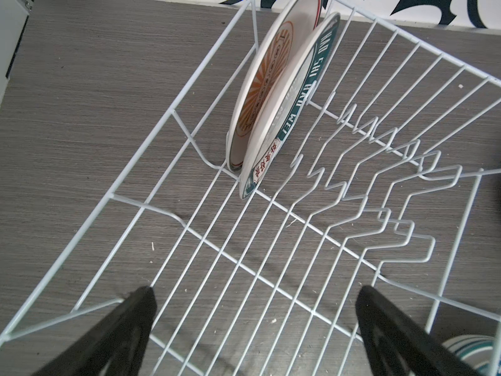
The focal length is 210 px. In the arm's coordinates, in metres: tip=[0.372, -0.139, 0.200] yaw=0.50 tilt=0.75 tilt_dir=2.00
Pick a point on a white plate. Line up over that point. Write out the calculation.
White plate: at (267, 64)
Spot straight below the gripper: (241, 264)
Gap right in the image ~ 0.013 m
Gap up in the image ~ 0.141 m
Image right, in the arm's axes = (cos(yaw), sin(yaw)) = (cos(0.50), sin(0.50)) = (0.878, 0.479)
Image up, in the arm's axes = (-sin(yaw), cos(yaw)) = (-0.479, 0.878)
Move = gap right * image right + gap up * image up = 0.013 * (0.878, 0.479) + 0.141 * (-0.479, 0.878) = (-0.056, 0.130) m
Target = tip + move = (0.372, -0.139) + (-0.056, 0.130) = (0.316, -0.009) m
Distance to move = sqrt((-0.056)**2 + 0.130**2) = 0.142 m
Lined up before the move (within 0.02 m)? 0.142 >= 0.02, so no
